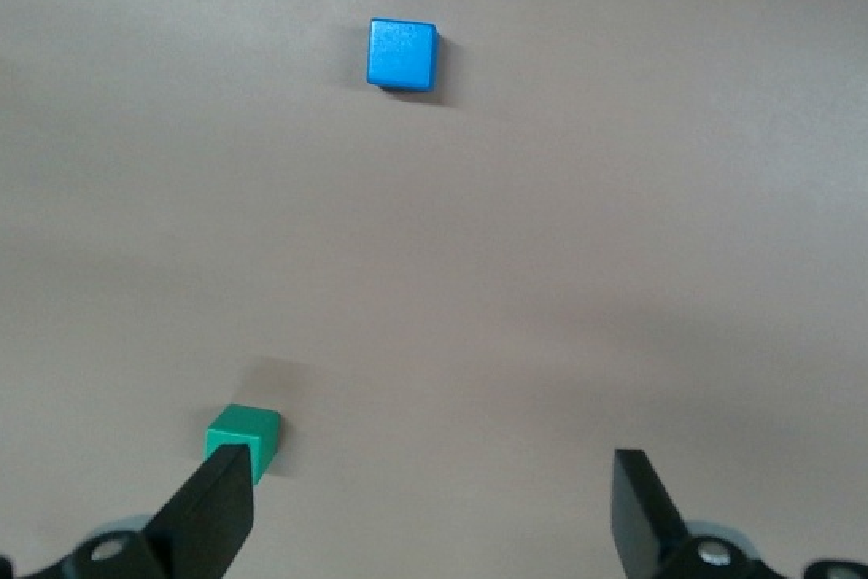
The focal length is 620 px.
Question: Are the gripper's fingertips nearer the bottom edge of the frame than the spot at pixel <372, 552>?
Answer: No.

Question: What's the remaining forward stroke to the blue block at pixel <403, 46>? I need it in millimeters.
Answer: That'd be 333 millimeters.

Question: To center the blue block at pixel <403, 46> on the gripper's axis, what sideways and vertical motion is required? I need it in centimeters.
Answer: Shift 4.5 centimeters left and 17.1 centimeters up.

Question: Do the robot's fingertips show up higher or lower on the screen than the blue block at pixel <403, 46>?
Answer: The robot's fingertips are lower in the picture.

